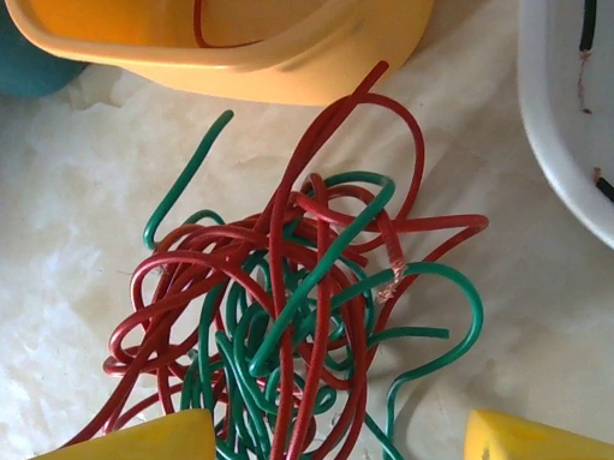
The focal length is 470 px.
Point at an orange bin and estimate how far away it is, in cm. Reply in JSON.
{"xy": [290, 33], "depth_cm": 12.1}
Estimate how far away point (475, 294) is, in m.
0.152
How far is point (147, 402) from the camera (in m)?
0.200
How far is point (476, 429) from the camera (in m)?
0.087
